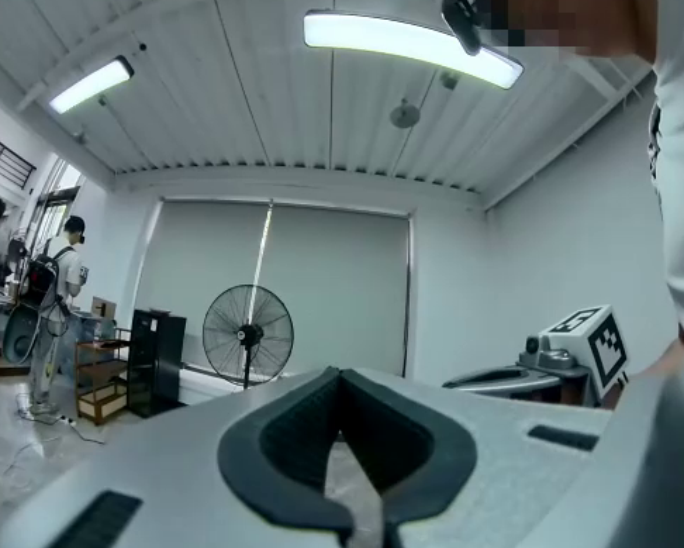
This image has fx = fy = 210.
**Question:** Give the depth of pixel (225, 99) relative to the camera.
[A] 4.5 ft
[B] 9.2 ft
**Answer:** [A] 4.5 ft

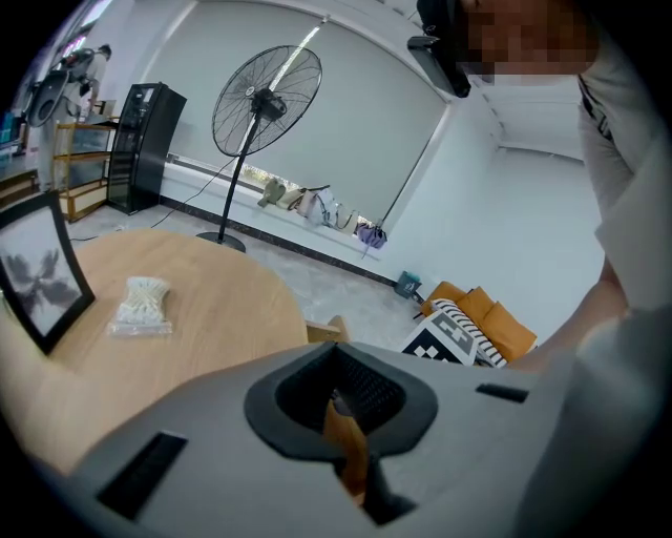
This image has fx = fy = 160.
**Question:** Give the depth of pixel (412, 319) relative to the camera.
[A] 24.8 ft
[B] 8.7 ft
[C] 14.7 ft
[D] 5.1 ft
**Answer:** [D] 5.1 ft

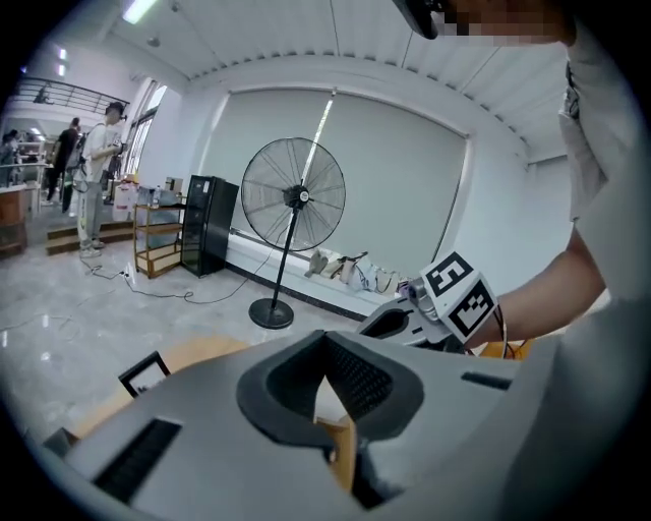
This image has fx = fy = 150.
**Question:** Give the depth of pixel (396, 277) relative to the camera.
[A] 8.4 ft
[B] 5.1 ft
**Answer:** [B] 5.1 ft

